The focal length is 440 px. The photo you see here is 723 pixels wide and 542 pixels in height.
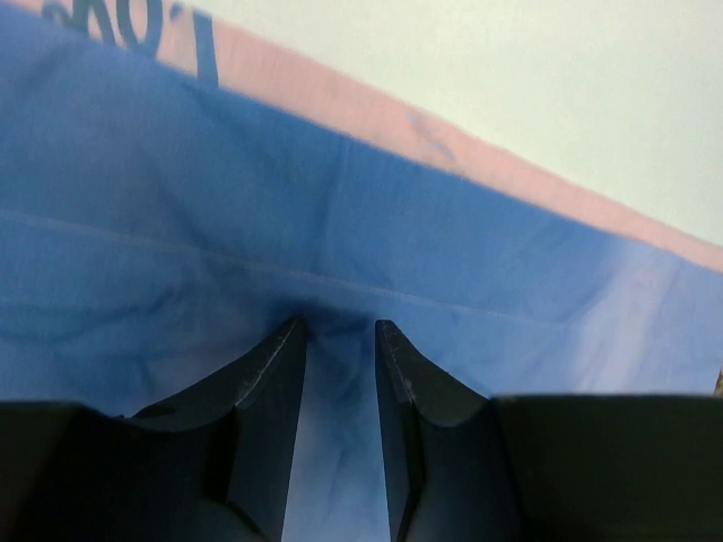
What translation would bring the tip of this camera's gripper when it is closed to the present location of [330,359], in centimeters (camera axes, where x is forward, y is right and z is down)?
(0.5, -0.4, 1.2)

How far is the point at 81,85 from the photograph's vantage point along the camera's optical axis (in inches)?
4.34

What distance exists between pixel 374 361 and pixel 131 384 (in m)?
0.080

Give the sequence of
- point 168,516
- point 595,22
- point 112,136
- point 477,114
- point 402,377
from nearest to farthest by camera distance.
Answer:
point 168,516, point 402,377, point 112,136, point 477,114, point 595,22

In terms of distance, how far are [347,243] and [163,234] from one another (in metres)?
0.057

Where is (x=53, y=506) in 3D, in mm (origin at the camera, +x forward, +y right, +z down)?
(34, -24, 18)

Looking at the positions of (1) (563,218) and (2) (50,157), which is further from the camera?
(1) (563,218)

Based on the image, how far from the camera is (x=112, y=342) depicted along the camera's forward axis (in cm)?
12.2

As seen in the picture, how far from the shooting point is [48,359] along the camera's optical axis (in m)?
0.116

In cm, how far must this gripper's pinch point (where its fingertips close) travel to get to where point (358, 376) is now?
2.3

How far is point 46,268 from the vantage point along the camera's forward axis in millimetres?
112

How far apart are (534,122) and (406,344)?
0.122 m

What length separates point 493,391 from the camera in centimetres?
19.5

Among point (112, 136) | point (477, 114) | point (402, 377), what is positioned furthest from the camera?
point (477, 114)

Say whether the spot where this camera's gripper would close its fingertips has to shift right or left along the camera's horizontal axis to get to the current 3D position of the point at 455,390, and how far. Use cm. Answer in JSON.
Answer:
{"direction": "right", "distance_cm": 2.5}

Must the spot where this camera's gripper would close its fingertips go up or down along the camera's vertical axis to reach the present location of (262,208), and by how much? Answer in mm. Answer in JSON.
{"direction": "up", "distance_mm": 38}

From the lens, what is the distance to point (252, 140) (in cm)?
13.1

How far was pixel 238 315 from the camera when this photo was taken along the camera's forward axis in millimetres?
137

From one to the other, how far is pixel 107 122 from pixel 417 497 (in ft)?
0.376

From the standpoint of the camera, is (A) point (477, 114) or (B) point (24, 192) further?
(A) point (477, 114)

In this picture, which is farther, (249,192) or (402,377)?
(249,192)

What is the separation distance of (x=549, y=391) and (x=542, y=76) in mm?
143

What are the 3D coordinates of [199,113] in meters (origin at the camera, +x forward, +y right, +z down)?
(0.123, -0.044, -0.046)

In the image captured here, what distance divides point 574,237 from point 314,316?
0.131 metres

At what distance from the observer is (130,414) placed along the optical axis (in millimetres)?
127

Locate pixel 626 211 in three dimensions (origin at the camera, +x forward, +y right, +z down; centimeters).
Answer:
(21.9, 13.5, -3.3)

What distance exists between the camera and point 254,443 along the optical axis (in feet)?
0.275
